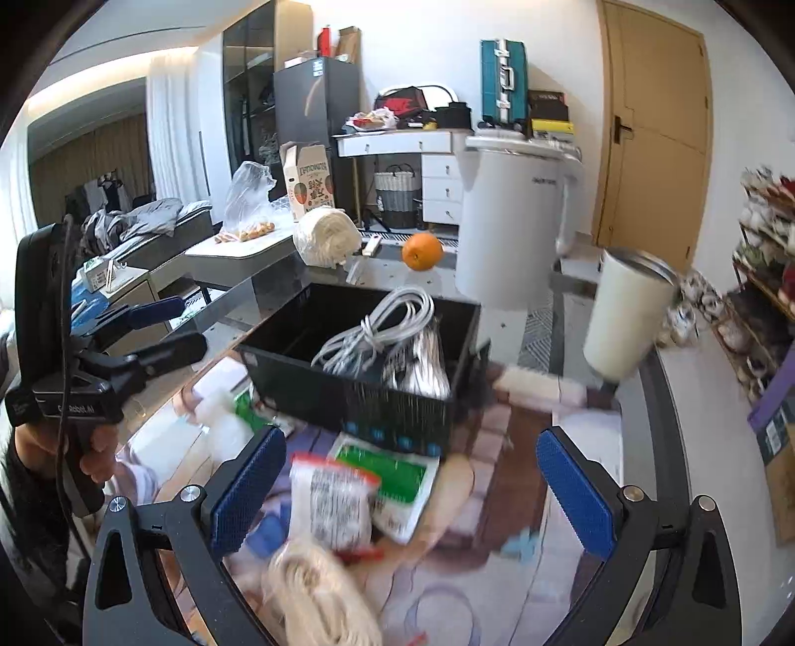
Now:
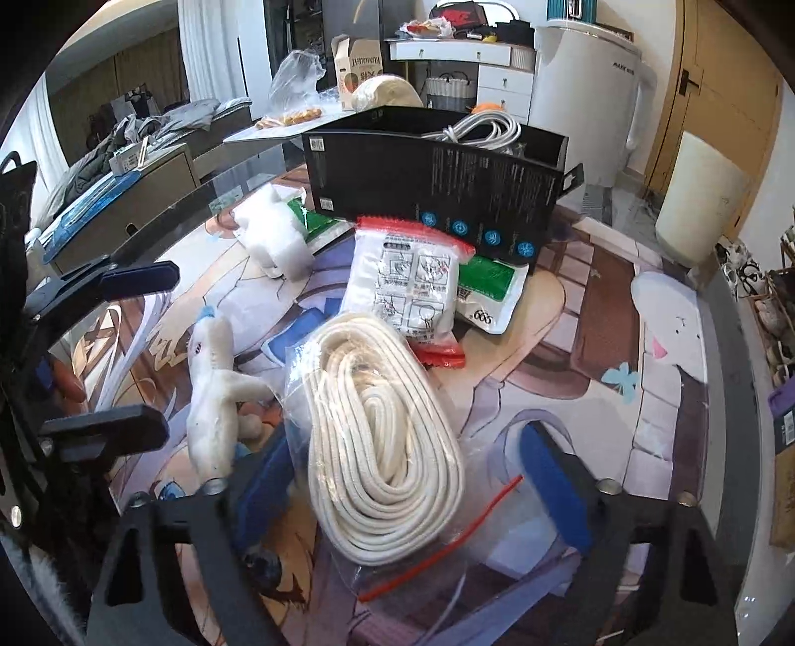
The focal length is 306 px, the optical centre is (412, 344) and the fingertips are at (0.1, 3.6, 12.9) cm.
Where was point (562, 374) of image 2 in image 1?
[465, 553]
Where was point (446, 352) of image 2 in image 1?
[368, 553]
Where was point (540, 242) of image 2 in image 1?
[445, 445]
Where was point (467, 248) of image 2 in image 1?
[376, 477]
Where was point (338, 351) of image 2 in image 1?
[293, 565]
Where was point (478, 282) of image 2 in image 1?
[393, 490]
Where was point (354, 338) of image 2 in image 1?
[301, 560]
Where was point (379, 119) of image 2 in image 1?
[306, 301]
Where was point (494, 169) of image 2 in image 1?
[394, 400]
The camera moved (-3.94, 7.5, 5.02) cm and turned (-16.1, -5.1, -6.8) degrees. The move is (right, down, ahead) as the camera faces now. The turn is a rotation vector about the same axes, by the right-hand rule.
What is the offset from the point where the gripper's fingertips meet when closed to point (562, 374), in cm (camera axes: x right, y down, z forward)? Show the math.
In image 1: (465, 553)
Lens distortion: too large to triangulate
Depth ≈ 13.8 cm
Right of the camera ≈ 7.4 cm
Down from the camera ≈ 1.5 cm
Offset = (right, down, depth) − fingertips = (7.4, 1.5, 13.8) − (0.1, 3.6, 12.9) = (7.3, -2.1, 0.9) cm
Between the fingers? no
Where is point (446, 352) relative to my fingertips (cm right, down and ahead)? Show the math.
In image 1: (368, 553)
Lens distortion: too large to triangulate
Depth ≈ 13.6 cm
Right of the camera = (x − centre x) × depth / focal length = (446 − 412) × 13.6 / 306 = 1.5 cm
Down from the camera = (y − centre y) × depth / focal length = (352 − 344) × 13.6 / 306 = 0.4 cm
Offset = (right, down, depth) − fingertips = (1.5, 0.4, 13.6) − (0.1, 3.6, 12.9) = (1.4, -3.2, 0.7) cm
Between the fingers? no
